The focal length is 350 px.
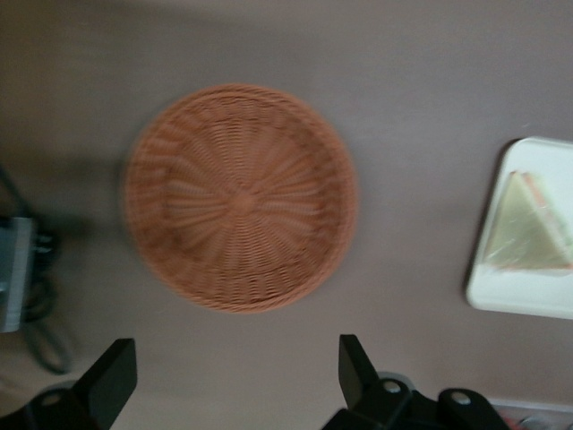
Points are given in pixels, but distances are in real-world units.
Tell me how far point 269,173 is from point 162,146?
0.141m

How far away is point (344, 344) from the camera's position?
138mm

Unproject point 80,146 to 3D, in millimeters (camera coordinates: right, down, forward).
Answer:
(-282, -99, 467)

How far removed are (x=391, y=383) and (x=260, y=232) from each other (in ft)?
1.307

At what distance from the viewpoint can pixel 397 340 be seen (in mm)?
565

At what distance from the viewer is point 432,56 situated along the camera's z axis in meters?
0.465

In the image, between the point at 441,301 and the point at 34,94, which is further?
the point at 441,301

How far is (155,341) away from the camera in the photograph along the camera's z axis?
542mm

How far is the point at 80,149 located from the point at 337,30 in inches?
14.91

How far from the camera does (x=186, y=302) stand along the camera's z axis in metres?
0.528

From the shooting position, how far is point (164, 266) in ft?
1.525

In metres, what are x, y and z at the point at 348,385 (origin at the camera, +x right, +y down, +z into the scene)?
(0.022, 0.062, 0.129)

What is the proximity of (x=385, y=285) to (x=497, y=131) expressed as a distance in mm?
276

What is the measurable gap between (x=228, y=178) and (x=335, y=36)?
0.769ft

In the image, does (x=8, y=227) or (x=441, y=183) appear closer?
(x=8, y=227)

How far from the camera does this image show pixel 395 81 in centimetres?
47.0

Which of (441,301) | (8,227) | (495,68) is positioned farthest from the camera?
(441,301)

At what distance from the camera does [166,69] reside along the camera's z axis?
0.450m

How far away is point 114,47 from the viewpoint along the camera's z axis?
0.441 meters

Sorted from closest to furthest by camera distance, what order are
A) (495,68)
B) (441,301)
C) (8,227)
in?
(8,227)
(495,68)
(441,301)

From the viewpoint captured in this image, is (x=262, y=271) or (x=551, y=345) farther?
(x=551, y=345)

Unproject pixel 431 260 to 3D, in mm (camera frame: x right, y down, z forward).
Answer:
(221, 63, 535)

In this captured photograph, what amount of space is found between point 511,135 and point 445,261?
0.672 ft
